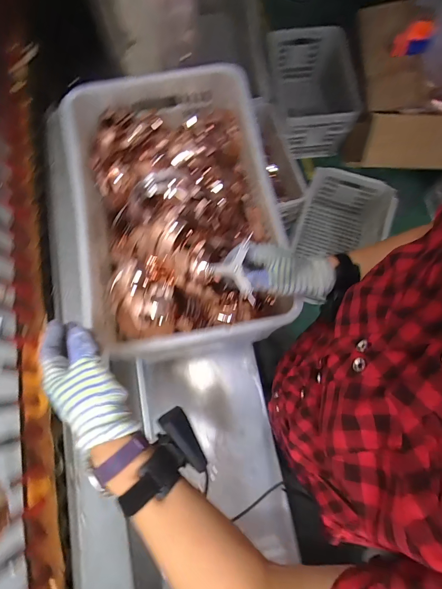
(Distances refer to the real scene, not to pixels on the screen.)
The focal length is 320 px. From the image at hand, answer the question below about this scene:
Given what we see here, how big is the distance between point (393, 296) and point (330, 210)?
135.2 cm

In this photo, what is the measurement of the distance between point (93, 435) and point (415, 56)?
179.7 cm

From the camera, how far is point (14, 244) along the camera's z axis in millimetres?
576

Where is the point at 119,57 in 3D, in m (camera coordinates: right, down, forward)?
(-0.204, -0.476, 0.637)

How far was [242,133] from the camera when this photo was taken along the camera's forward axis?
67.6 cm

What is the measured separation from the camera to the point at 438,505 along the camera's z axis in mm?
184

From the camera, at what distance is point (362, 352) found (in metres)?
0.29

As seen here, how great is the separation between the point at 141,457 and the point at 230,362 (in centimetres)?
48.1

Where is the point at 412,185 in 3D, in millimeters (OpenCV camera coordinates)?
(920, -524, 1527)

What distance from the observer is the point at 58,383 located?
0.32 m

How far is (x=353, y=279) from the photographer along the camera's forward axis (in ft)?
1.50

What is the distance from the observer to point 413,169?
151.9 centimetres

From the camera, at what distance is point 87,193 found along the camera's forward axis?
578 millimetres

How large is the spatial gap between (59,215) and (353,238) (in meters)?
1.35

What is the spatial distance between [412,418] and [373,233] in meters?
1.50

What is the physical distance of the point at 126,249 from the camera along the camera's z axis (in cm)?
61.5

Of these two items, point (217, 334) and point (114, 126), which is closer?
point (217, 334)

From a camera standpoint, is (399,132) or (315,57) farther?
(315,57)

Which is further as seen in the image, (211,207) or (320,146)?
(320,146)

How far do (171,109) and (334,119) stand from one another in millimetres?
1042

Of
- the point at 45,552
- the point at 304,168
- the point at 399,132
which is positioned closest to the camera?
the point at 45,552

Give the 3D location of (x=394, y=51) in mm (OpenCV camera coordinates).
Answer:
(699, -979, 1277)

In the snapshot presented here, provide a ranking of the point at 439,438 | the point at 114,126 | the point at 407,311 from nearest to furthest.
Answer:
the point at 439,438, the point at 407,311, the point at 114,126
